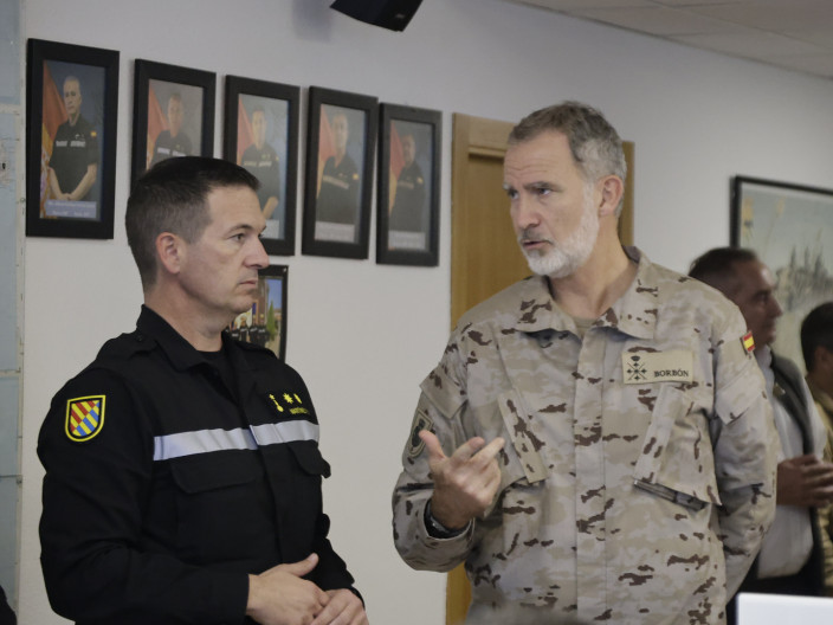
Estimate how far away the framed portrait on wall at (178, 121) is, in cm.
382.8
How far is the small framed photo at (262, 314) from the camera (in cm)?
412.1
